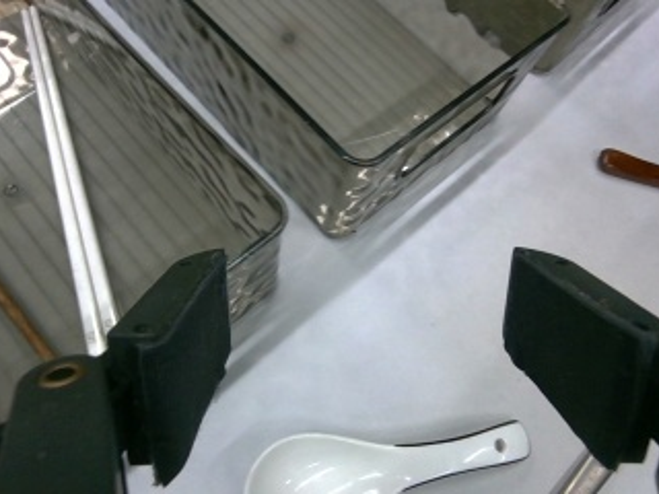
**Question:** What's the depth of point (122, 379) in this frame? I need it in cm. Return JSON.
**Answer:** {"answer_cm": 6.8}

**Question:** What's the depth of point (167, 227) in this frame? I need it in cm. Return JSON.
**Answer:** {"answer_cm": 23.4}

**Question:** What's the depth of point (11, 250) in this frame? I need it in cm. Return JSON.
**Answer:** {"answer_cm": 21.9}

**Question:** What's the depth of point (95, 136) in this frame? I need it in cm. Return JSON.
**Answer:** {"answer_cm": 24.9}

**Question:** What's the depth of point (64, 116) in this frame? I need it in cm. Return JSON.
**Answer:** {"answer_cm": 24.9}

